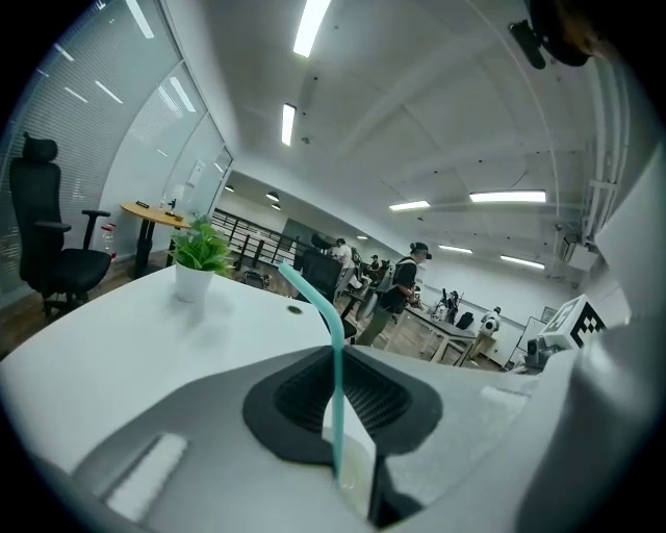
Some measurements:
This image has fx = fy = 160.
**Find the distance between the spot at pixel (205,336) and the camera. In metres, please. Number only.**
0.25

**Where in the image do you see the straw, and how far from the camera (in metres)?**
(335,363), 0.10 m

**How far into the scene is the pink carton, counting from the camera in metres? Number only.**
pink carton not visible

